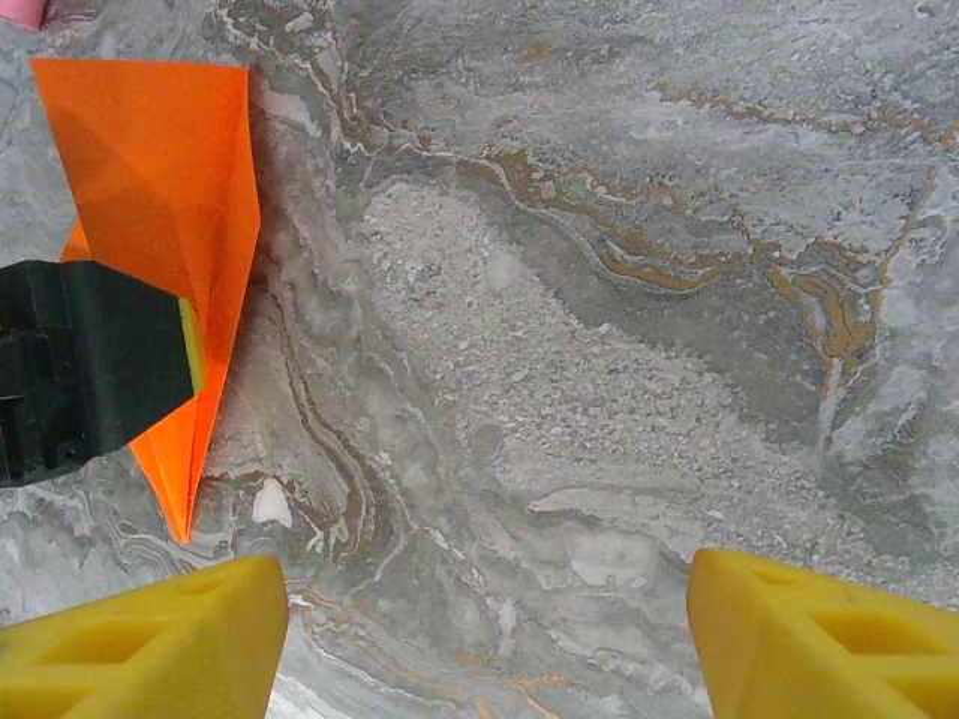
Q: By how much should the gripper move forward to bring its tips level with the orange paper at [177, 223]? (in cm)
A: 16.4
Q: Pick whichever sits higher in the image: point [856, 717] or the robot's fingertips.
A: The robot's fingertips.
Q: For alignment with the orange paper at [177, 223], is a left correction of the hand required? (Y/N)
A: Y.
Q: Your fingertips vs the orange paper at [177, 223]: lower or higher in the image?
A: Lower.
